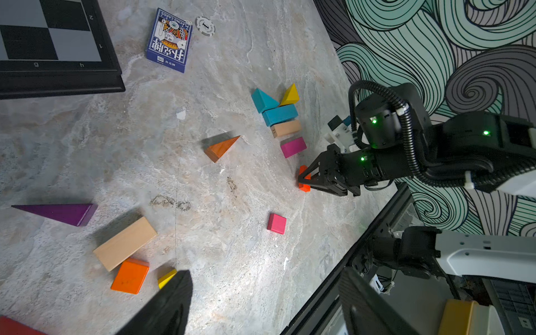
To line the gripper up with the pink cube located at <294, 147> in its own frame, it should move 2.7 in to the right and 2.3 in down.
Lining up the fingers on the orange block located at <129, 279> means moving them 6.2 in to the left and 4.6 in down.
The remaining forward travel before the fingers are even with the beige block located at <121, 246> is 3.9 in.
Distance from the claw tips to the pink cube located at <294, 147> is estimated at 13.7 in.
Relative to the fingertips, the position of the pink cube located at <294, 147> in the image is higher.
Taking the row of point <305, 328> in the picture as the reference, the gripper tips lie above it.
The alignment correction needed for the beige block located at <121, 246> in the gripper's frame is 6.6 in to the left and 3.4 in down.
